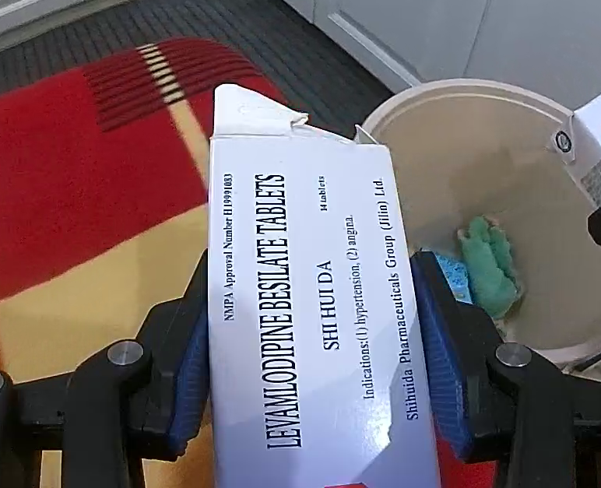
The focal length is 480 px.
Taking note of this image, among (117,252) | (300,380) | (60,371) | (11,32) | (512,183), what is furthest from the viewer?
(11,32)

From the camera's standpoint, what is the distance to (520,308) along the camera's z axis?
20.51 inches

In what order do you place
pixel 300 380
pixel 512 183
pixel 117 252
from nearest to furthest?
pixel 300 380
pixel 117 252
pixel 512 183

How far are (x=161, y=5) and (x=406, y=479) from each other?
54.19 inches

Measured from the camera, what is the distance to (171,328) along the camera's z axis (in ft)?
0.298

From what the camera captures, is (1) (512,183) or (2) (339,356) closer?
(2) (339,356)

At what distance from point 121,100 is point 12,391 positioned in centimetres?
23.7

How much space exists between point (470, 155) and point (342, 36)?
2.162 ft

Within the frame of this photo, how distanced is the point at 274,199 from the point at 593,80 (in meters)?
0.624

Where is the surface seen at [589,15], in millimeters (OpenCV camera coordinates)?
(378, -280, 486)

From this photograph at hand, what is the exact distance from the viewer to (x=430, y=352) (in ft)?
0.317

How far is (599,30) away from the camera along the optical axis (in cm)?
48.7

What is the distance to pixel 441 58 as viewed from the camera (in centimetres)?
78.0

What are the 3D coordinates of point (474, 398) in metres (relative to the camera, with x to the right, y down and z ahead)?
(0.029, 0.027, 0.075)

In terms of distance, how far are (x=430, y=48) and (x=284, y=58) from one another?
0.404 m

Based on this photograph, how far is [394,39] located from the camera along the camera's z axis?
86.0cm

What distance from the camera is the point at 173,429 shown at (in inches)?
2.86

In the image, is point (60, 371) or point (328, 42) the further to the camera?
point (328, 42)

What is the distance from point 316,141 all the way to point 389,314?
0.047 m

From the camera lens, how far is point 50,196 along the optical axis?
9.22 inches

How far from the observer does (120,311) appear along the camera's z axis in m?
0.205

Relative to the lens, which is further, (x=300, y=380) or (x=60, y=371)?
(x=60, y=371)

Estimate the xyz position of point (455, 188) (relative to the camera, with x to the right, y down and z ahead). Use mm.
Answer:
(166, -56, 496)
